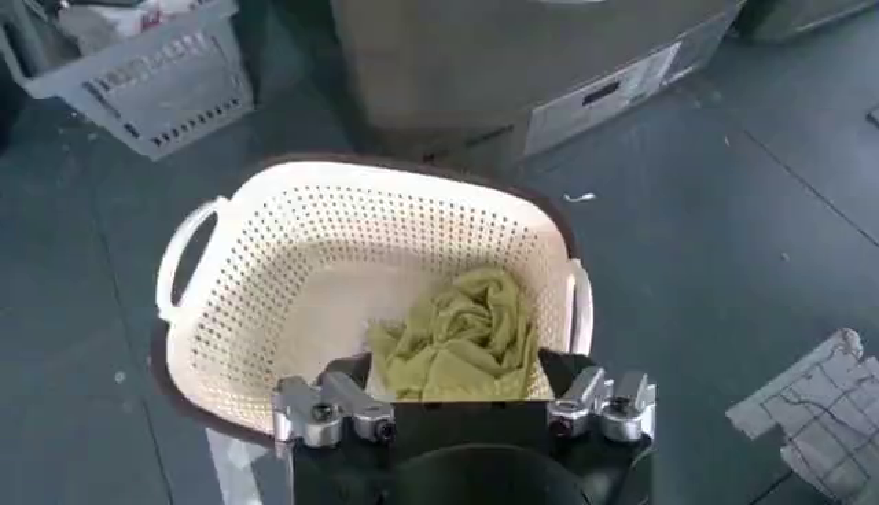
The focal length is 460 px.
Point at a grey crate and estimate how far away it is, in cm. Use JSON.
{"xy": [160, 88], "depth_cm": 61.9}
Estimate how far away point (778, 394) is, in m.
0.556
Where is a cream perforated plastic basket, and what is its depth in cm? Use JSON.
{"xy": [339, 238], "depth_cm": 60.2}
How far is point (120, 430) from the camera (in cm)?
55.4
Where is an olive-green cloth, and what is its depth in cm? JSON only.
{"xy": [459, 353], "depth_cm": 51.3}
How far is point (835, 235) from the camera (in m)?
0.651
